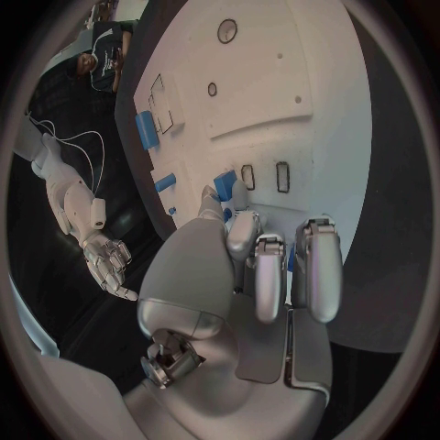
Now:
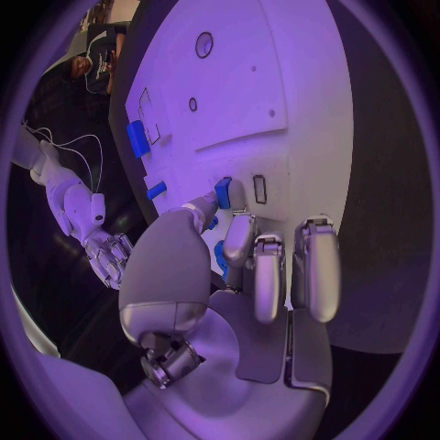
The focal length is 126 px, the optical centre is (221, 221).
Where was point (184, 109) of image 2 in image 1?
[202, 94]
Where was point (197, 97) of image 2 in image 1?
[217, 82]
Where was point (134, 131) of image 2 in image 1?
[143, 122]
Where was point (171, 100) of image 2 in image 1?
[187, 87]
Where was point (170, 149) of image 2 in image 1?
[181, 139]
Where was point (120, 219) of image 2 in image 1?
[123, 218]
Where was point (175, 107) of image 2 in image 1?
[190, 94]
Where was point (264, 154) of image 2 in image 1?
[288, 140]
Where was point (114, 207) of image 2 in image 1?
[116, 207]
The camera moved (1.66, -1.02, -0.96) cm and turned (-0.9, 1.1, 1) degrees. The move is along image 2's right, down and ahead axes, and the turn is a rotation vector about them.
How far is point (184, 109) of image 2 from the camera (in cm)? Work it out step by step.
Match in image 1: (202, 94)
Lens distortion: too large to triangulate
Depth by eye ≈ 11.7 cm
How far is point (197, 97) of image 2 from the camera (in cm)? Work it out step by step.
Match in image 1: (217, 82)
Lens distortion: too large to triangulate
Depth by eye ≈ 10.0 cm
